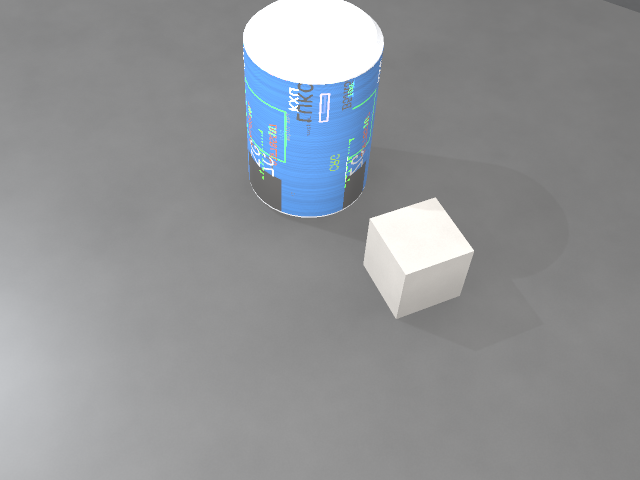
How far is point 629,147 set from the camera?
1.676ft

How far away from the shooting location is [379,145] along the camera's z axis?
50.2cm

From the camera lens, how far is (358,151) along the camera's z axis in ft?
1.406

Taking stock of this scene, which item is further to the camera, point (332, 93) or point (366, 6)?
point (366, 6)

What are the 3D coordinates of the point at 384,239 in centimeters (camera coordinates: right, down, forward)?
(3.4, 0.0, 39.8)

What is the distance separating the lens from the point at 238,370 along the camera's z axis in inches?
15.43

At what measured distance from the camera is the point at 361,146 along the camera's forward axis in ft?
1.405

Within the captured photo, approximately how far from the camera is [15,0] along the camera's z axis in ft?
1.926

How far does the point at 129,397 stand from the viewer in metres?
0.380

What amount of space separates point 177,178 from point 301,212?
0.085 meters

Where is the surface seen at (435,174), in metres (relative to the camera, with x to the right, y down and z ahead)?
(0.074, -0.042, 0.487)

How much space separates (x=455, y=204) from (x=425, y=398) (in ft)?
0.449

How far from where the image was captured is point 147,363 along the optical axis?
392mm

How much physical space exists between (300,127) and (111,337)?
0.490ft

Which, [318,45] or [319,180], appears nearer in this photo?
[318,45]

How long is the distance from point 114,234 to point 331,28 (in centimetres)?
17.3

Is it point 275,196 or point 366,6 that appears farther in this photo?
point 366,6
